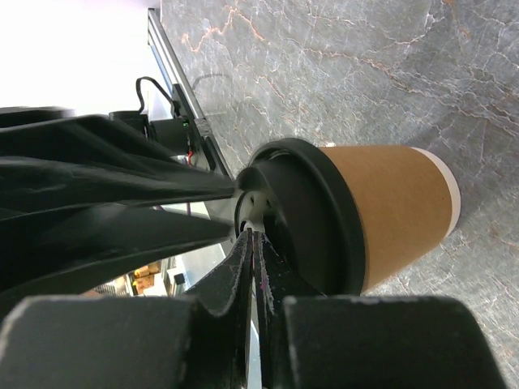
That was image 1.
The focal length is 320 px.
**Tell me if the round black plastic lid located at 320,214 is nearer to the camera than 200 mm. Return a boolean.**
true

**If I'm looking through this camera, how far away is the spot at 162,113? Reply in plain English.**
The spot at 162,113 sits about 691 mm away.

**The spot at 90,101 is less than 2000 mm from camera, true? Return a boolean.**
true

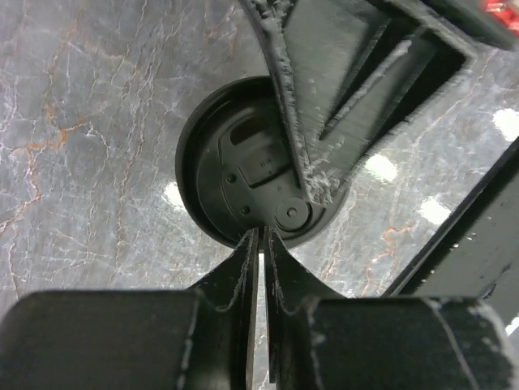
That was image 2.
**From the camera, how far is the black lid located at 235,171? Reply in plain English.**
143 mm from the camera.

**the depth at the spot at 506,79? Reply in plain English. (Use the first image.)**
Its depth is about 138 mm.

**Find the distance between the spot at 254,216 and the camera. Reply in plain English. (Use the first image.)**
Around 153 mm.

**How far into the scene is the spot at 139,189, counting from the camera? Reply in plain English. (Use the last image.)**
Maybe 243 mm.

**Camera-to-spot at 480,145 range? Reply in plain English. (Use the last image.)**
Approximately 275 mm.

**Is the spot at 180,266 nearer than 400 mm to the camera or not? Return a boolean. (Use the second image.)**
true

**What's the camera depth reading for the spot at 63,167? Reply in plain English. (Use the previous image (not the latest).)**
Close to 111 mm.

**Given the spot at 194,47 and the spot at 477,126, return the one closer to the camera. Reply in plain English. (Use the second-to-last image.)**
The spot at 477,126 is closer.

